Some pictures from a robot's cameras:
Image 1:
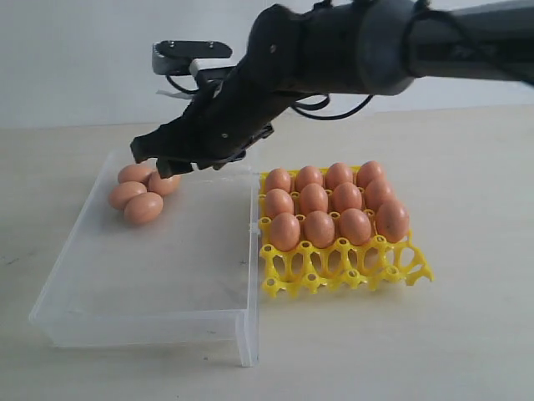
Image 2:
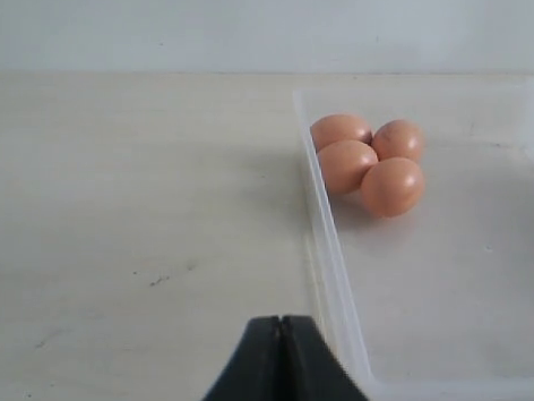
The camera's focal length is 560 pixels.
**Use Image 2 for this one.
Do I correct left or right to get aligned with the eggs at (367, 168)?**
right

